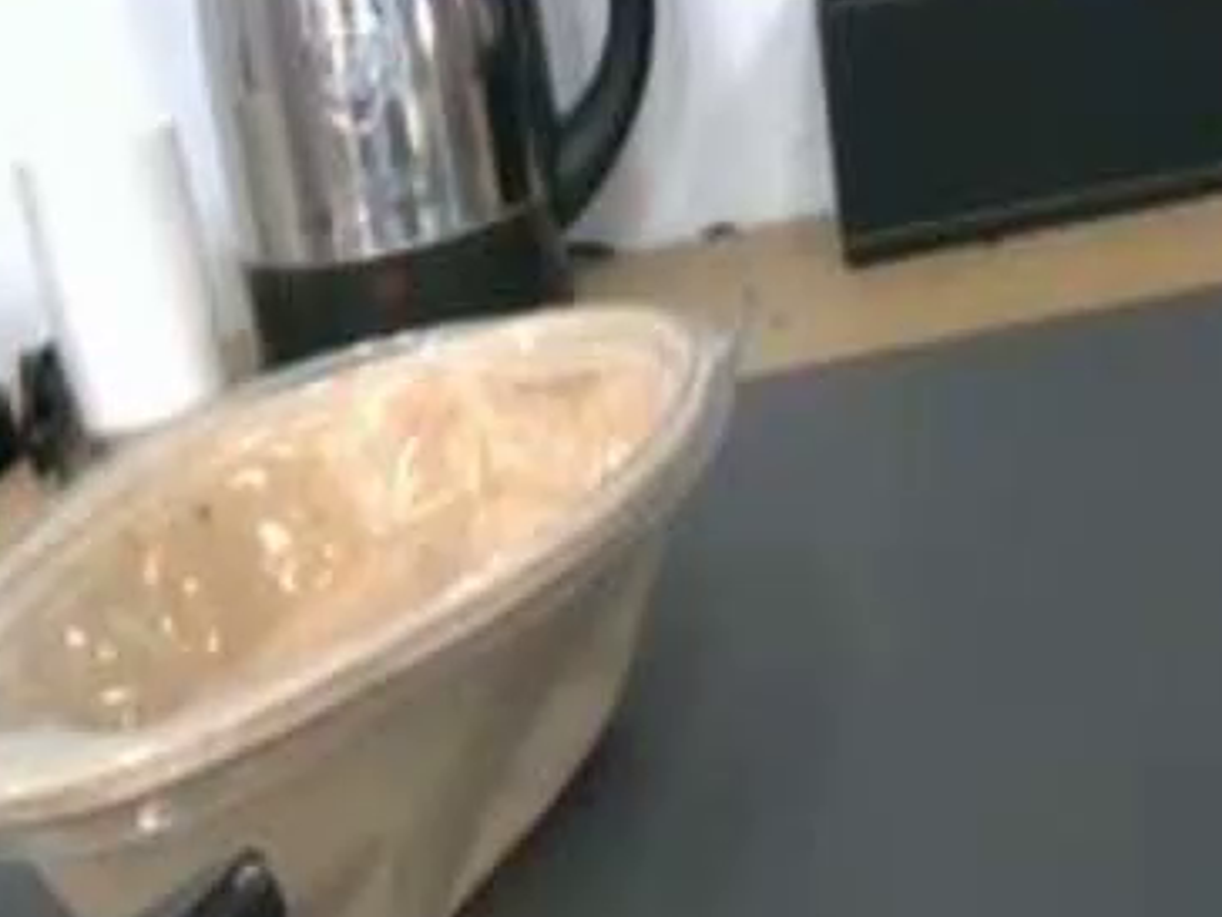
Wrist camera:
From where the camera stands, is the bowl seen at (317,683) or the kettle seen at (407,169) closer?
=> The bowl is closer.
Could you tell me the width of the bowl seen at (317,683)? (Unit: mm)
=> Something like 128 millimeters.
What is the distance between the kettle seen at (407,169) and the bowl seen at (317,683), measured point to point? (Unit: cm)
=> My estimate is 48.8 centimeters.
